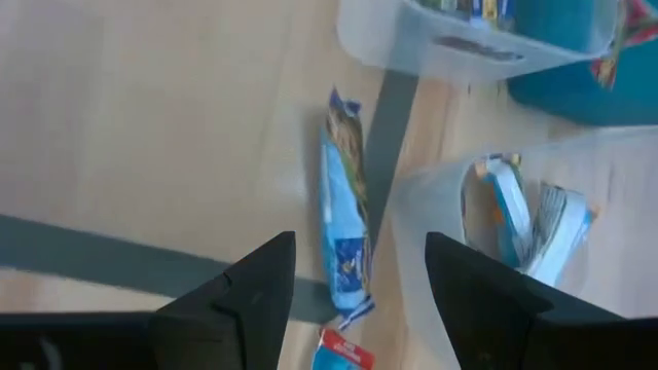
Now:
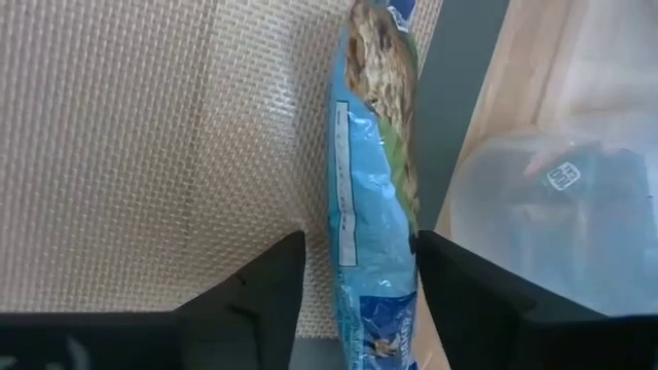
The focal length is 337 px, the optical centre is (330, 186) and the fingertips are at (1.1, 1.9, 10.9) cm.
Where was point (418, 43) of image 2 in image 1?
[363, 124]
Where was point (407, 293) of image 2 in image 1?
[358, 237]
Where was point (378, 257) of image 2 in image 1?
[342, 217]
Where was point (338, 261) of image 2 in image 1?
[323, 220]
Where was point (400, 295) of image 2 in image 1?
[355, 236]
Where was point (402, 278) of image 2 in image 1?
[355, 228]
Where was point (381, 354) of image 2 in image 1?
[346, 270]
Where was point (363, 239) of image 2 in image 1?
[335, 208]
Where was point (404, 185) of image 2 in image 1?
[354, 182]
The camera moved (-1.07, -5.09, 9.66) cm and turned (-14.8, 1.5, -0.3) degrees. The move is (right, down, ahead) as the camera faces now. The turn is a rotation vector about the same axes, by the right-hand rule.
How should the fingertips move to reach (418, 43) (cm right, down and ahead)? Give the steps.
Same point in image 1: (363, 124)
Lens distortion: small
With the camera's turn undone = (363, 124) rotated by (14.8, -1.5, 0.3) degrees = (357, 28)
Parallax in x = 357 − 418 = -61 px
Pixels from centre = 357 − 330 = 27 px
Depth = (focal length × move right − pixels from centre × move ahead) / parallax = (337 × (-1.07) − 27 × 9.66) / (-61) = (-360.59 − 260.82) / (-61) = -621.41 / (-61) = 10.2 cm
Right of the camera = (x − centre x) × depth / focal length = (418 − 330) × 10.2 / 337 = 2.7 cm
Down from the camera = (y − centre y) × depth / focal length = (43 − 186) × 10.2 / 337 = -4.3 cm
From the fingertips = (right, down, depth) − fingertips = (2.7, -4.3, 10.2) − (1.1, 1.9, 10.9) = (1.6, -6.2, -0.7) cm
Between the fingers? no
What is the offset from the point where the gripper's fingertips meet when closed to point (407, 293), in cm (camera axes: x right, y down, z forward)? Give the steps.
Same point in image 1: (358, 237)
Lens distortion: small
With the camera's turn undone = (358, 237) rotated by (14.8, -1.5, 0.3) degrees = (349, 150)
Parallax in y = 150 − 293 = -143 px
Pixels from centre = 150 − 186 = -36 px
Depth = (focal length × move down − pixels from centre × move ahead) / parallax = (337 × (-5.09) − (-36) × 9.66) / (-143) = (-1715.33 − (-347.76)) / (-143) = -1367.57 / (-143) = 9.6 cm
Right of the camera = (x − centre x) × depth / focal length = (407 − 330) × 9.6 / 337 = 2.2 cm
Down from the camera = (y − centre y) × depth / focal length = (293 − 186) × 9.6 / 337 = 3.0 cm
From the fingertips = (right, down, depth) − fingertips = (2.2, 3.0, 9.6) − (1.1, 1.9, 10.9) = (1.1, 1.1, -1.3) cm
Between the fingers? yes
